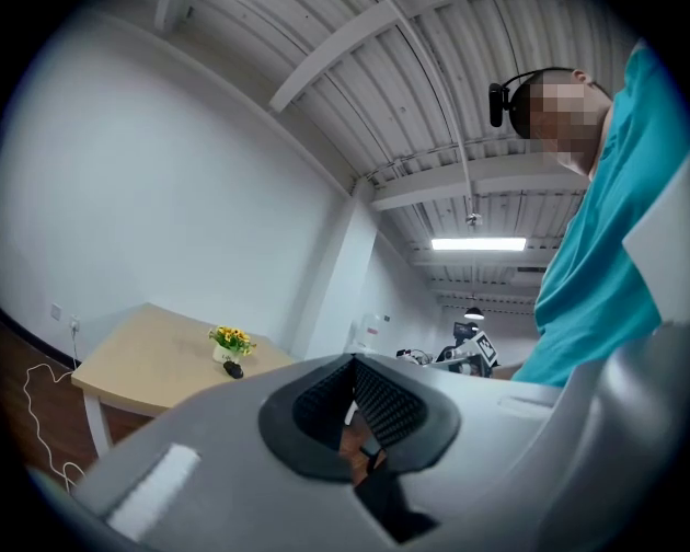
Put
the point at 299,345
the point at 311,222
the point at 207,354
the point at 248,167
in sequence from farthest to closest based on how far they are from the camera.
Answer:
the point at 311,222, the point at 299,345, the point at 248,167, the point at 207,354

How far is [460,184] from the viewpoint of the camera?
1.300 meters

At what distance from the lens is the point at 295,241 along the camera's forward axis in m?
1.574

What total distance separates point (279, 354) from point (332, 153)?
2112 millimetres

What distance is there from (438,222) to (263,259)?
2607 millimetres

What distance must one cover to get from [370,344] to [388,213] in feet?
6.786

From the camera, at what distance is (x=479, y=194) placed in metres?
1.631

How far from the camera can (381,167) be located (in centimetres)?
180.2

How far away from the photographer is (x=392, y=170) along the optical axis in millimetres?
1811

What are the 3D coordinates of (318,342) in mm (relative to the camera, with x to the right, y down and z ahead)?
(-261, 645, 1531)

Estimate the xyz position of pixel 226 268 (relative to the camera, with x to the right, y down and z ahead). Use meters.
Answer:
(-0.927, -0.056, 1.132)

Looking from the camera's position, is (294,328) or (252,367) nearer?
(252,367)

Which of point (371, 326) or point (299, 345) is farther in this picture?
point (371, 326)

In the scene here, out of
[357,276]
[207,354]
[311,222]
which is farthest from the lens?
[357,276]

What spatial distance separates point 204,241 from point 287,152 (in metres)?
1.165

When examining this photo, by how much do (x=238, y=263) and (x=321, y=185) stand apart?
1243mm

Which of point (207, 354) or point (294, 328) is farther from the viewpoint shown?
point (294, 328)

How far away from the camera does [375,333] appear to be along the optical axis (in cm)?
201.6

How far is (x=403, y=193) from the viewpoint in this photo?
5.672ft

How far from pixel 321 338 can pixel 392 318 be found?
2060 mm

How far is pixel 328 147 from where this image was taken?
162.5 centimetres

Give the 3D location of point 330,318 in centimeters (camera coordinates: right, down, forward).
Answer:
(-15.0, 42.8, 164.0)

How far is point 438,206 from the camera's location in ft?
6.979
